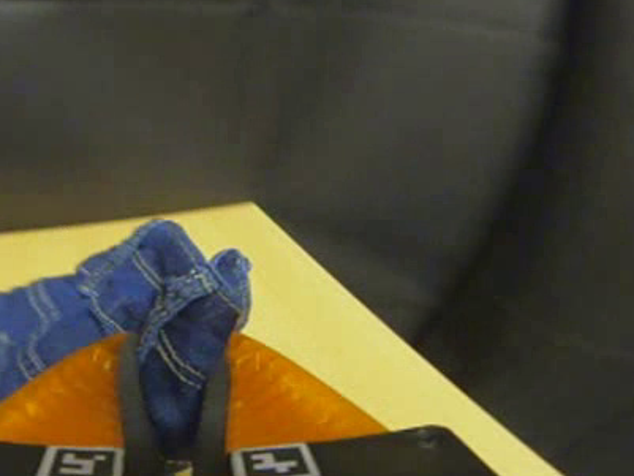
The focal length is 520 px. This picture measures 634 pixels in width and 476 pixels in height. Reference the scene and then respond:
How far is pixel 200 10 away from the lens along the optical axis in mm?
261

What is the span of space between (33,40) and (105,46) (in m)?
0.042

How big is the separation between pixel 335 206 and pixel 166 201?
0.497 ft

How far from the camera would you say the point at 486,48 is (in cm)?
39.7

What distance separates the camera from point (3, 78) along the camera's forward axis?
0.226m

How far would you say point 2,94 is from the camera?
0.231 meters

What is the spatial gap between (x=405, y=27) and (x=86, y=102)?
237 millimetres

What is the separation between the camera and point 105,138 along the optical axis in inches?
11.31

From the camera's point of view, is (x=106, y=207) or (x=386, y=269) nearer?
(x=106, y=207)

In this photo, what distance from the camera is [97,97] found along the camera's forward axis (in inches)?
10.46

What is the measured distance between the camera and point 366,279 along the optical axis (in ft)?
1.676

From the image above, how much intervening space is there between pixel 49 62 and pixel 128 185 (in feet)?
0.379

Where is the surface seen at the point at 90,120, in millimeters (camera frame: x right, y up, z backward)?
(-134, 78, -274)

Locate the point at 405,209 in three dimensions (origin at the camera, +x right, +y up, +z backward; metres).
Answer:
(0.084, 0.027, -0.475)

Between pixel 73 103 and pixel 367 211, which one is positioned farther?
pixel 367 211

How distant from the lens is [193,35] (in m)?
0.271

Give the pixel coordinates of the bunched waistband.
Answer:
[181, 306]
